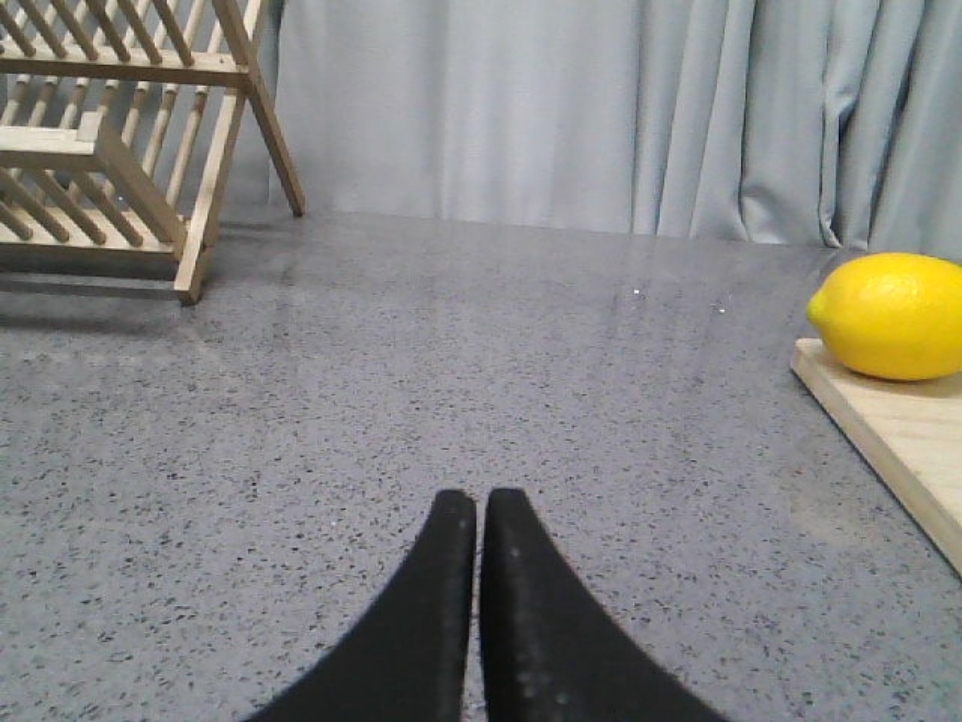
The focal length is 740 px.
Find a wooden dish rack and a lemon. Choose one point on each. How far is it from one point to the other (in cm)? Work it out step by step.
Wooden dish rack: pixel (122, 71), depth ~ 54.9 cm
Lemon: pixel (887, 312), depth ~ 35.2 cm
Gap in the image plane ~ 48.9 cm
Depth gap = 54.9 - 35.2 = 19.7 cm
Straight-line distance = sqrt(gap in the image plane**2 + depth gap**2) = sqrt(48.9**2 + 19.7**2) = 52.7 cm
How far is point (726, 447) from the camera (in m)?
0.341
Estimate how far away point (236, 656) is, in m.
0.211
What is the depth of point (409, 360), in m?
0.414
